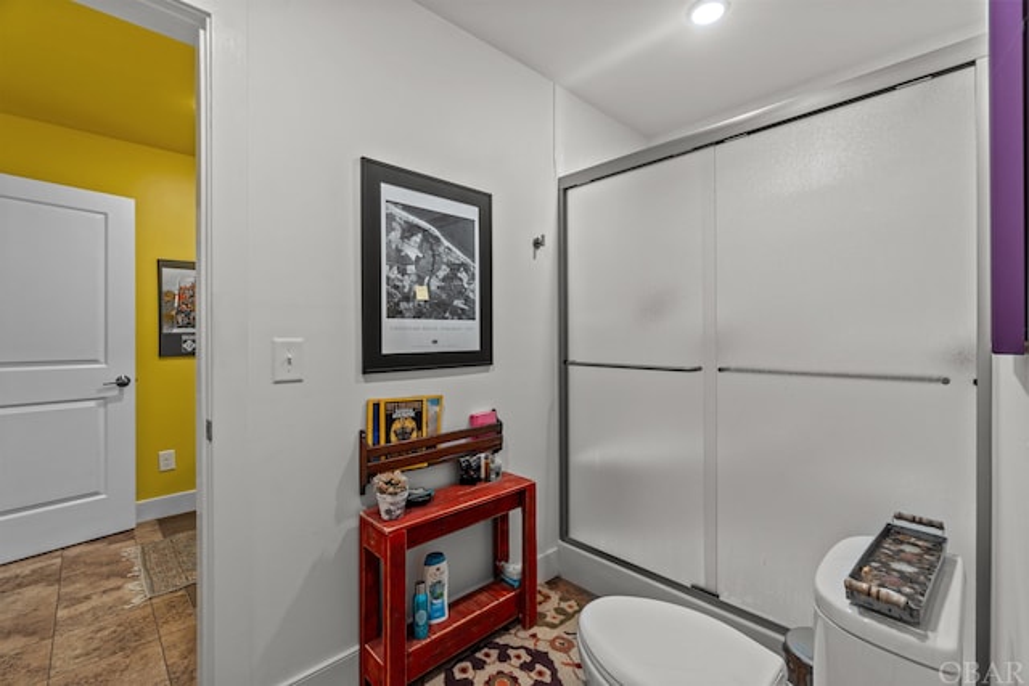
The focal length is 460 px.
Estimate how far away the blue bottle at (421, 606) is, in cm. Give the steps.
Endpoints: (420, 581), (420, 639)
True span ≈ 21.1 cm
Apparent span = 639 - 581 = 58 px
Distance from the camera = focal length * true span / apparent span = 460 * 21.1 / 58 = 167.3 cm
